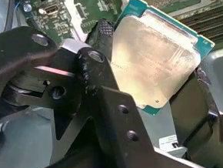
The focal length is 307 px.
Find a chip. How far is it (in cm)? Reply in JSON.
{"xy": [152, 60], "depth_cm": 14.3}
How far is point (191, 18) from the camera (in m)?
0.300
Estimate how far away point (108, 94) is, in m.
0.090
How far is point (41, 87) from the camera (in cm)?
10.3
